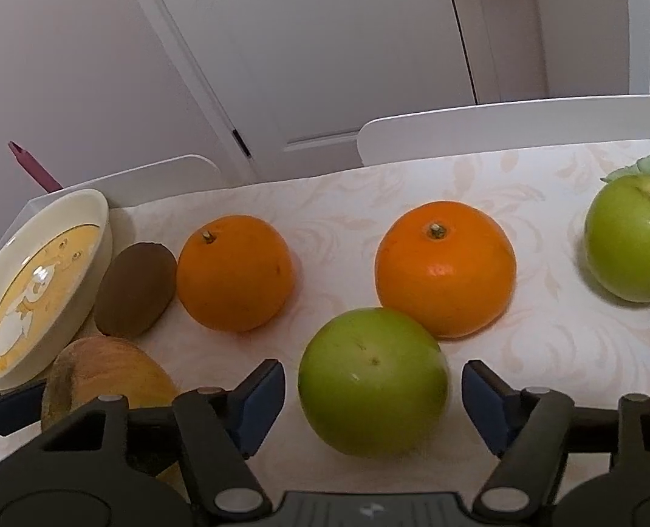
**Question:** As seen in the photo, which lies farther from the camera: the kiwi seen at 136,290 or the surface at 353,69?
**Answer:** surface at 353,69

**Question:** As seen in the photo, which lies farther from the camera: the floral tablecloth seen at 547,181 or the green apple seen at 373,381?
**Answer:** floral tablecloth

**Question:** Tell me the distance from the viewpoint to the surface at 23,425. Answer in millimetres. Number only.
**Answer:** 179

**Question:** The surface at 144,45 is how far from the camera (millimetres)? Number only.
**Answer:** 1137

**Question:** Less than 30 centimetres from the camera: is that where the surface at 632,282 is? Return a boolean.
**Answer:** true

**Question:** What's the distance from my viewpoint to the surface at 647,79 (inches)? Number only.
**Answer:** 9.4

